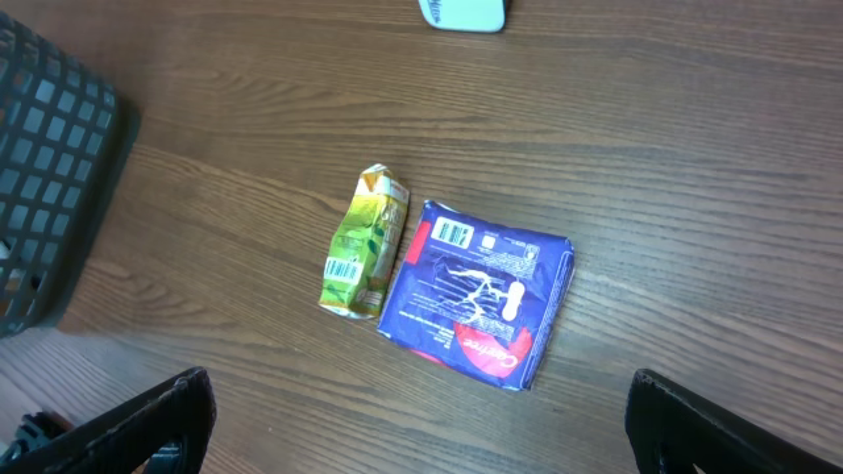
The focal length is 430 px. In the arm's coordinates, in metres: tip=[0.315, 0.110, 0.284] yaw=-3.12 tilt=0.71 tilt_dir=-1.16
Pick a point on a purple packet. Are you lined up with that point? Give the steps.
Purple packet: at (488, 271)
Spot straight below the gripper: (517, 348)
Gap right in the picture ≈ -0.020 m
Gap up in the picture ≈ 0.057 m
Picture right, in the arm's axes = (cos(yaw), sin(yaw)) = (cos(-3.12), sin(-3.12)) = (-1.000, -0.022)
Picture up, in the arm's axes = (-sin(yaw), cos(yaw)) = (0.022, -1.000)
Move = gap right × picture right + gap up × picture up = -0.020 × (-1.000, -0.022) + 0.057 × (0.022, -1.000) = (0.021, -0.057) m
Goal = tip + move = (0.315, 0.110) + (0.021, -0.057) = (0.336, 0.053) m
Length of the move = √(0.021² + (-0.057)²) = 0.061 m
Lined up (within 0.02 m)? 0.061 ≥ 0.02, so no
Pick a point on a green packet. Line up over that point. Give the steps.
Green packet: at (364, 242)
Spot straight below the gripper: (517, 348)
Gap right in the picture ≈ -0.130 m
Gap up in the picture ≈ 0.088 m
Picture right, in the arm's axes = (cos(yaw), sin(yaw)) = (cos(-3.12), sin(-3.12)) = (-1.000, -0.022)
Picture up, in the arm's axes = (-sin(yaw), cos(yaw)) = (0.022, -1.000)
Move = gap right × picture right + gap up × picture up = -0.130 × (-1.000, -0.022) + 0.088 × (0.022, -1.000) = (0.132, -0.085) m
Goal = tip + move = (0.315, 0.110) + (0.132, -0.085) = (0.447, 0.025) m
Length of the move = √(0.132² + (-0.085)²) = 0.157 m
Lined up before the move (within 0.02 m)? 0.157 ≥ 0.02, so no
